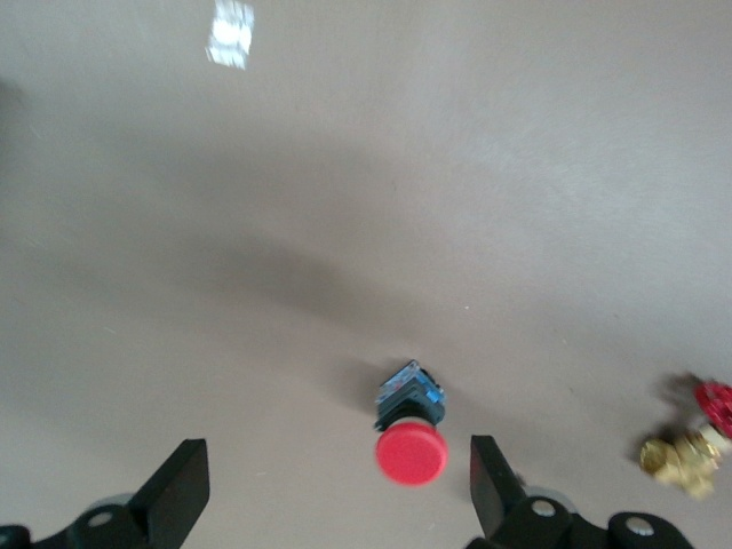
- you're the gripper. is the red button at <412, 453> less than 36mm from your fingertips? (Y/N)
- N
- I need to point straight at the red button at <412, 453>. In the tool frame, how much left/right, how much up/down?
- 33mm to the right and 37mm down
